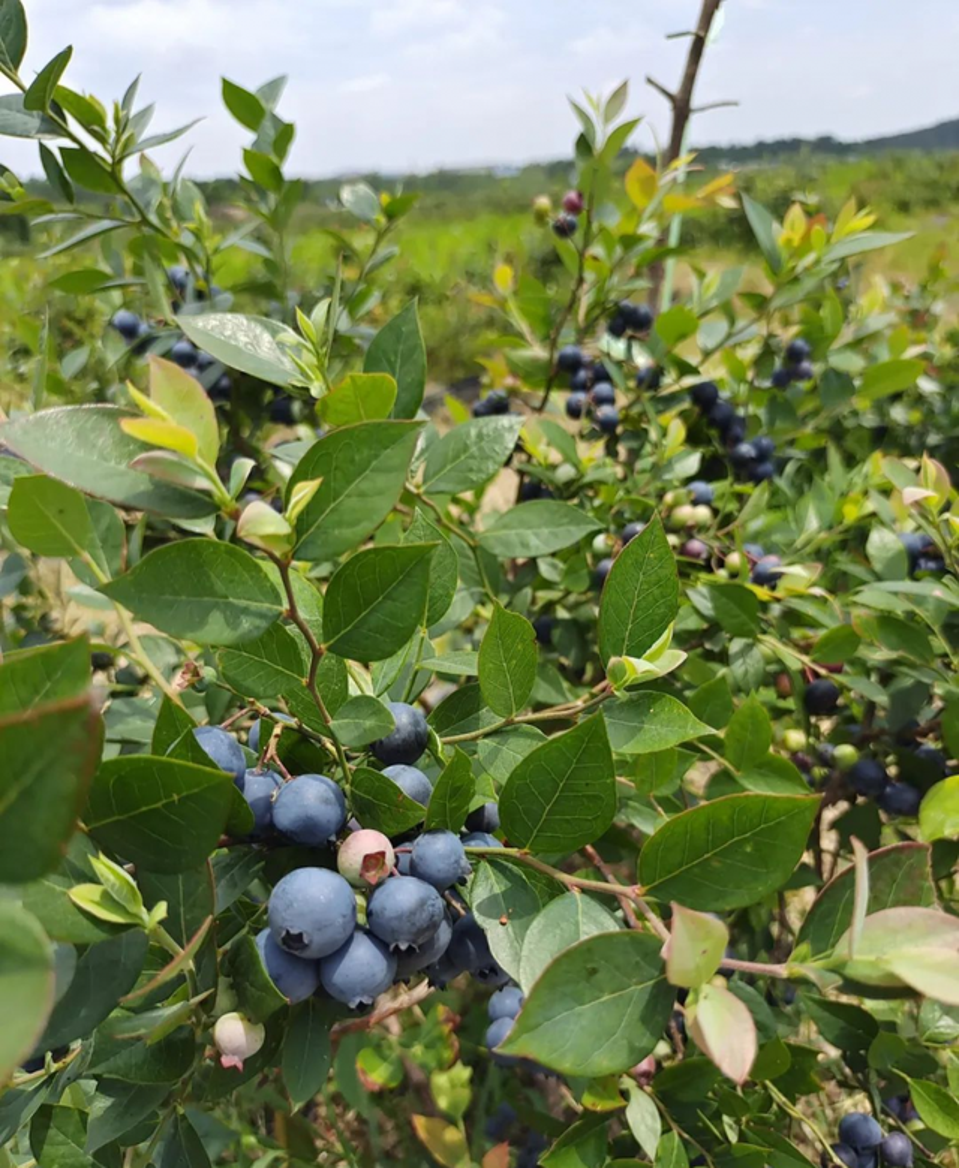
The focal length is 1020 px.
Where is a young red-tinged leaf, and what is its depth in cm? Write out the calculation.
Pixel: (724, 1032)
Edges: (706, 986), (743, 1081)
Size in pixels = sqrt((743 - 706)^2 + (1081 - 986)^2) = 102 px
Real size: about 1.9 cm
Depth = focal length * real size / size in pixels = 1020 * 1.9 / 102 = 19.0 cm
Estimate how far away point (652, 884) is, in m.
0.21
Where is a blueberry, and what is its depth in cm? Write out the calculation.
Pixel: (312, 912)
Edges: (289, 951), (334, 872)
Size in pixels = sqrt((334 - 289)^2 + (951 - 872)^2) = 91 px
Real size: about 1.8 cm
Depth = focal length * real size / size in pixels = 1020 * 1.8 / 91 = 20.2 cm
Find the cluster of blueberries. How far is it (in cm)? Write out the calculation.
Pixel: (366, 867)
Edges: (258, 724), (501, 1038)
Size in pixels = sqrt((501 - 258)^2 + (1038 - 724)^2) = 397 px
Real size: about 8.3 cm
Depth = focal length * real size / size in pixels = 1020 * 8.3 / 397 = 21.3 cm
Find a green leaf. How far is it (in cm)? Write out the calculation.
Pixel: (200, 592)
Edges: (105, 584), (283, 605)
Size in pixels = sqrt((283 - 105)^2 + (605 - 584)^2) = 179 px
Real size: about 3.3 cm
Depth = focal length * real size / size in pixels = 1020 * 3.3 / 179 = 18.8 cm
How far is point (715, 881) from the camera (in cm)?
20.5
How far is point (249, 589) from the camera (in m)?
0.19
